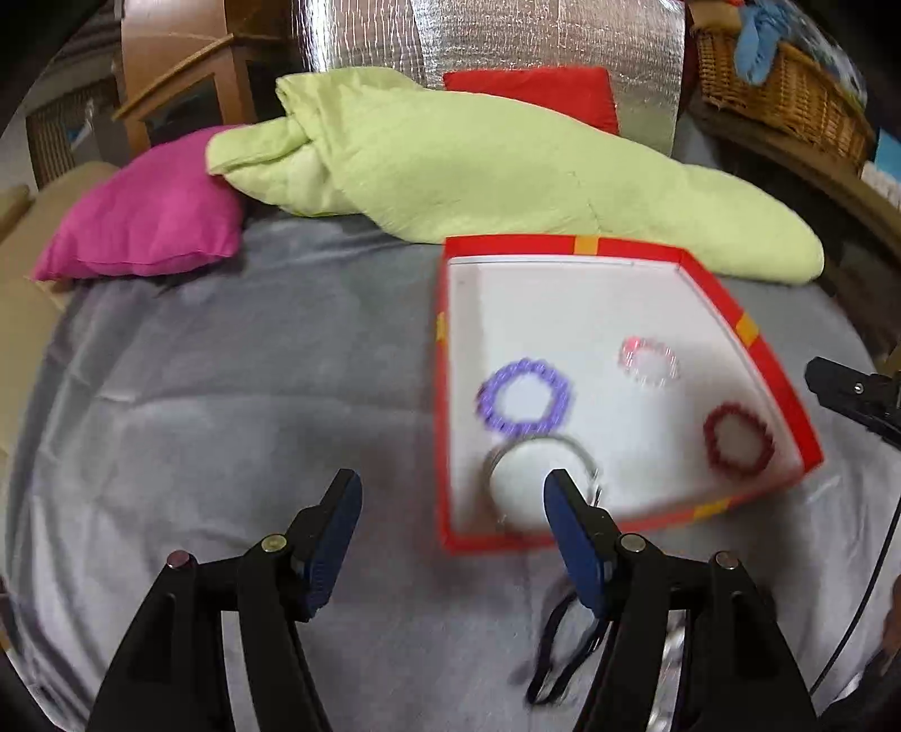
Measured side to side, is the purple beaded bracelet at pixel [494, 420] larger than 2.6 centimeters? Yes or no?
Yes.

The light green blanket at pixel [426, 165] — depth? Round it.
Around 29 centimeters.

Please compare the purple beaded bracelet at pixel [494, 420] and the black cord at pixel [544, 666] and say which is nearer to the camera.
The black cord.

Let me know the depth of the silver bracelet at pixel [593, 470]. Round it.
Around 18 centimeters.

